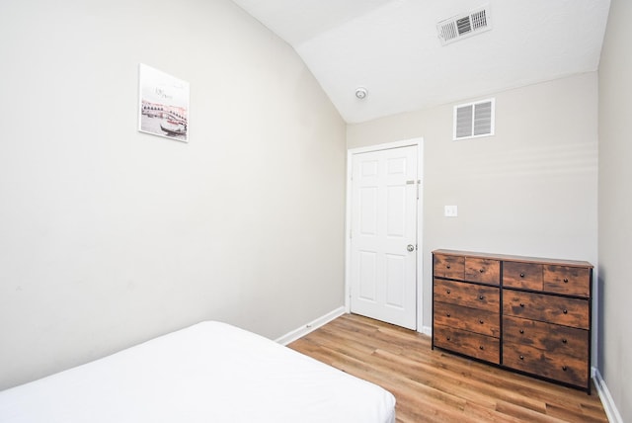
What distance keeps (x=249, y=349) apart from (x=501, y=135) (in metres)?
2.79

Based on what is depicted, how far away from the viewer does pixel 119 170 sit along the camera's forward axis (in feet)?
5.20

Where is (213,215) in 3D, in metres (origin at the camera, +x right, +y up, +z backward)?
(-0.76, -0.03, -2.09)

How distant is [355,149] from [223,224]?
2.06 meters

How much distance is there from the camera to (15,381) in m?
1.25

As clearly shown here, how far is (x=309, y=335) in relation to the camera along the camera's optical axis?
9.63 feet

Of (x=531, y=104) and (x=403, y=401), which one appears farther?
(x=531, y=104)

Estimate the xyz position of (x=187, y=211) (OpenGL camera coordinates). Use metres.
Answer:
(-0.88, 0.00, -1.92)

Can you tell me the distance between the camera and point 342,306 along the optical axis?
3.58 meters

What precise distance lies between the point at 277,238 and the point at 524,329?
2158 mm

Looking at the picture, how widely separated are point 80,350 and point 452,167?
3.22 meters

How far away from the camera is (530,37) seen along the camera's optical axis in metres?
2.22

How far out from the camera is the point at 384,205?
3320 millimetres

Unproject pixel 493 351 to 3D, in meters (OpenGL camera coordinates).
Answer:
(1.48, -1.16, -2.33)

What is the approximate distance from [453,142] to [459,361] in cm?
207

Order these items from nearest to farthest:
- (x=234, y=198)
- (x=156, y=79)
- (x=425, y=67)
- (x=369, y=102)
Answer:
(x=156, y=79) < (x=234, y=198) < (x=425, y=67) < (x=369, y=102)

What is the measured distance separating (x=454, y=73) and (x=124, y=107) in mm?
2706

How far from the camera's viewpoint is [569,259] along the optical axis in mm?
2316

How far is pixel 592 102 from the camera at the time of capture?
228 cm

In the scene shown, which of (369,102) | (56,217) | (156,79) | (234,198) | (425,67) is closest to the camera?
(56,217)

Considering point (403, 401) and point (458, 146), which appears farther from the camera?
point (458, 146)

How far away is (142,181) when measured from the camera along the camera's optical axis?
169cm

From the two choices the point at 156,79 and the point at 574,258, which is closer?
the point at 156,79
